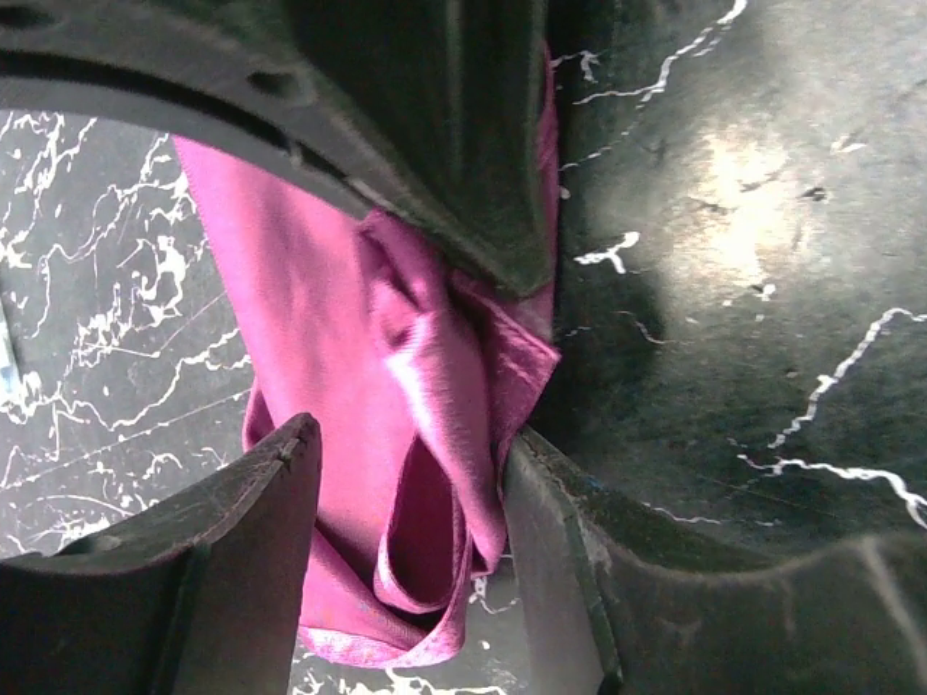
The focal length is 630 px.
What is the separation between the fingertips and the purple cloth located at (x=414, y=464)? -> ~0.030 metres
